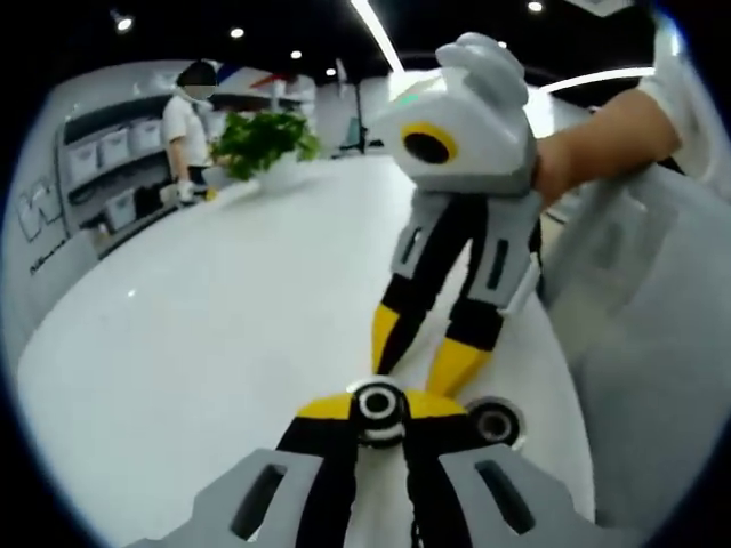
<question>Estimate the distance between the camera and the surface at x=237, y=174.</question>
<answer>Approx. 622 millimetres.</answer>
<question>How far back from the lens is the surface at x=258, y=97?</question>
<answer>Approx. 2192 millimetres.</answer>
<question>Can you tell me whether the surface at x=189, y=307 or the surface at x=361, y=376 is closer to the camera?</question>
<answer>The surface at x=361, y=376.</answer>
